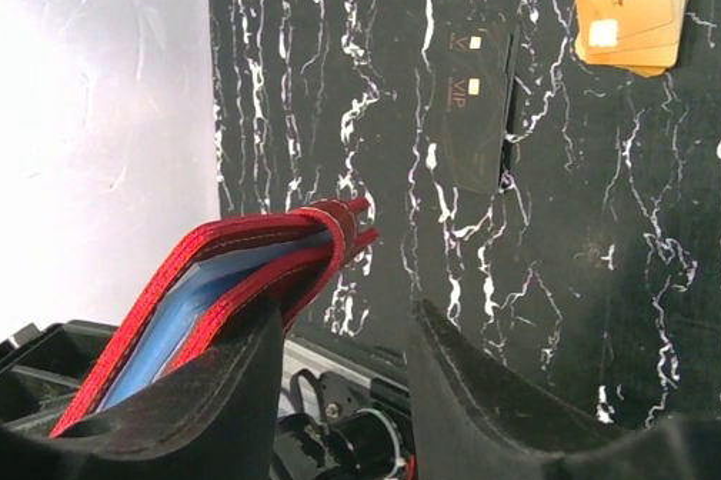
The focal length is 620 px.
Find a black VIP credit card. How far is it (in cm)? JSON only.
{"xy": [473, 46], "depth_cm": 44.0}
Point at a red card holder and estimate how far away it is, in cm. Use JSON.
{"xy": [293, 277], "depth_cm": 13.6}
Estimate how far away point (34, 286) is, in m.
0.656
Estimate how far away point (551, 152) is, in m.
0.411
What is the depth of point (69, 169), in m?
0.660
